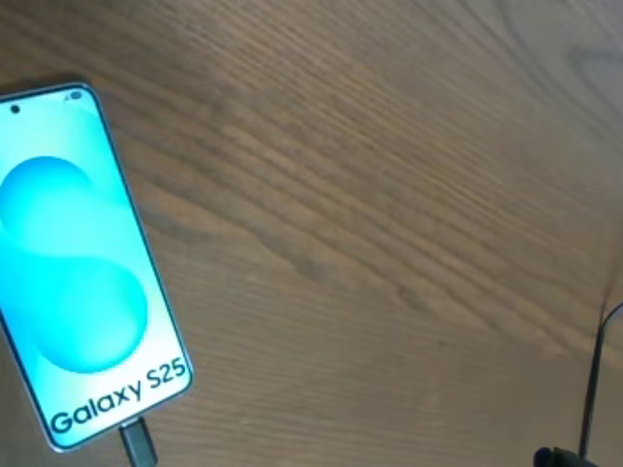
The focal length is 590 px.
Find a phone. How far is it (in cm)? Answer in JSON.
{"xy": [24, 151], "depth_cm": 23.7}
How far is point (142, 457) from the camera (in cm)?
26.6
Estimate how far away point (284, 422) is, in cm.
31.8
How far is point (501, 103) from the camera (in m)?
0.43
